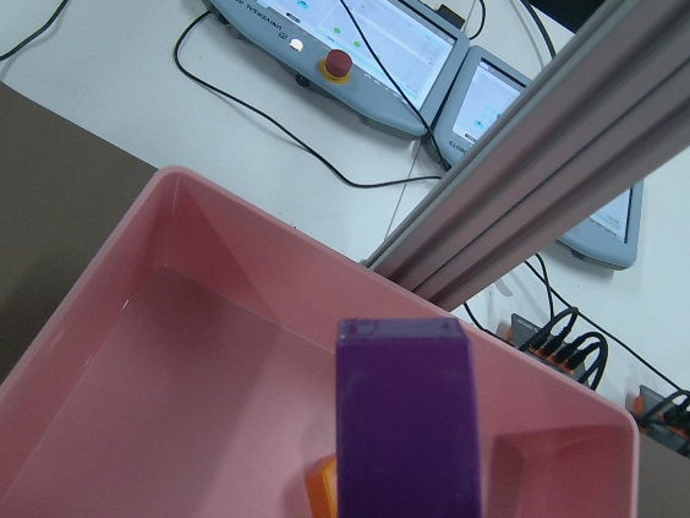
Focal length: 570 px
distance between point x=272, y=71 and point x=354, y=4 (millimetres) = 153
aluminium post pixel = x=557, y=170
